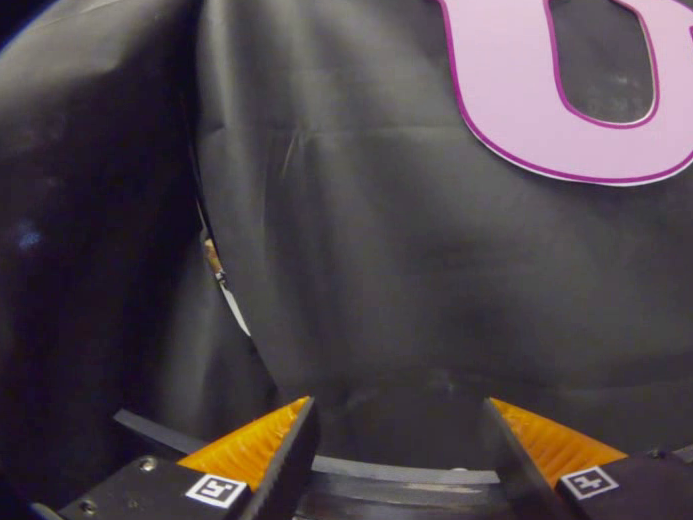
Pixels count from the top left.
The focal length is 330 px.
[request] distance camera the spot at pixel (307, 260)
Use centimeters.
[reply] 33.6 centimeters
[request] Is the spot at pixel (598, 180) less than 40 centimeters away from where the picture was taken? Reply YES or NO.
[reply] YES
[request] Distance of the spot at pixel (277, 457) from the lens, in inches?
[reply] 3.6 inches
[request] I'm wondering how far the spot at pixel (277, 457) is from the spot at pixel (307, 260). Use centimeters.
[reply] 25.6 centimeters
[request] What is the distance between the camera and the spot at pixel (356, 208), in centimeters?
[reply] 29.8 centimeters
